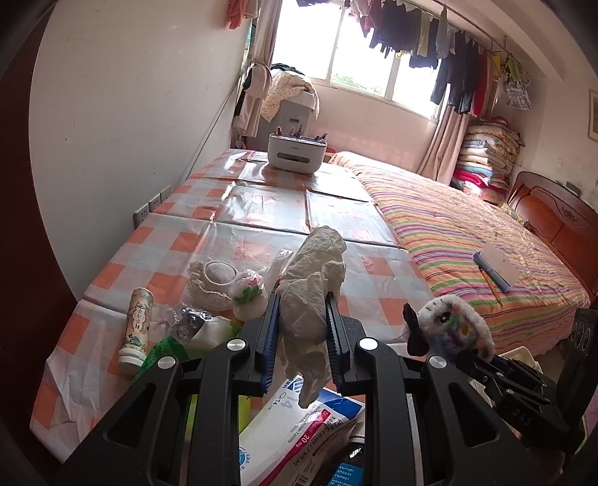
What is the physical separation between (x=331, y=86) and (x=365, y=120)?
0.58m

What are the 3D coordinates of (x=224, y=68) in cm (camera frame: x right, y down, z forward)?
(-42.2, -99.0, 94.7)

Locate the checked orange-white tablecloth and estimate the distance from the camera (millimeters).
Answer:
[262, 209], 507 millimeters

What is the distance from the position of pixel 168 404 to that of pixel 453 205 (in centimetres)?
128.8

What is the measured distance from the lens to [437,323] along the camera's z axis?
176mm

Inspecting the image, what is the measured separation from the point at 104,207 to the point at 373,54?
2955 millimetres

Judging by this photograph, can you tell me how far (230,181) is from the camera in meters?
0.62

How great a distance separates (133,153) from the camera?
0.51 metres

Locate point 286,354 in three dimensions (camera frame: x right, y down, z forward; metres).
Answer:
(-0.007, 0.052, 0.103)

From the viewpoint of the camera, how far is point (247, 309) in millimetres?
208

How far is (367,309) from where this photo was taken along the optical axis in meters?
0.31

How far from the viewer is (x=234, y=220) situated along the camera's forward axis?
0.45 metres

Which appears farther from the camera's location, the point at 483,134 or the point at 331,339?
the point at 483,134

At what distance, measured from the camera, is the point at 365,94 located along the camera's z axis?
2.21 meters

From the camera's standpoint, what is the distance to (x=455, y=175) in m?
2.33

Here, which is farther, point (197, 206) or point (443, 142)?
point (443, 142)

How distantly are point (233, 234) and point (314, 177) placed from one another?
479 mm

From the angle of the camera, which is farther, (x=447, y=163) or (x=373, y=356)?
(x=447, y=163)
